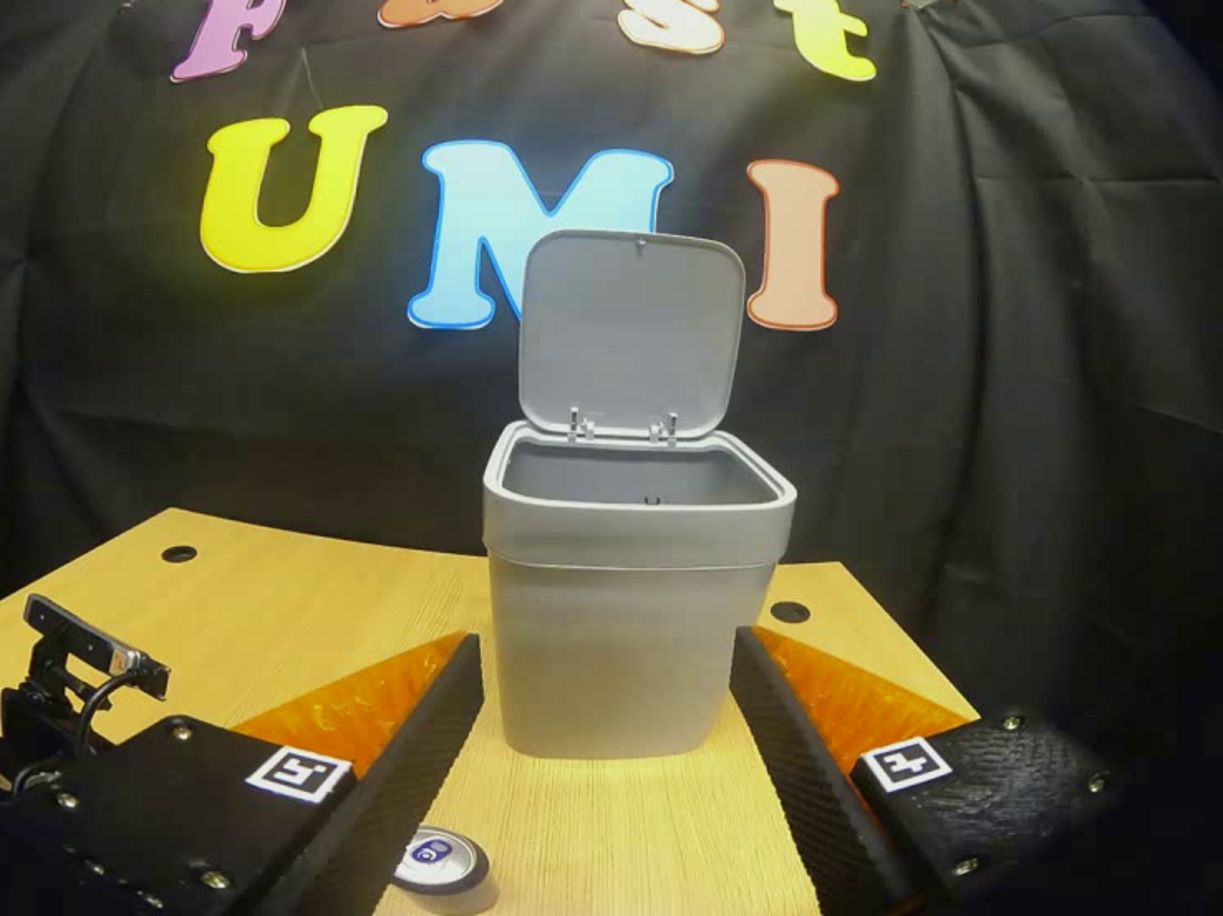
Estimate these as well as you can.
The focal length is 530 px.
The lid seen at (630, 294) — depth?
Its depth is about 43.7 cm.
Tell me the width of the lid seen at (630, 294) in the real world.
Something like 19.1 cm.
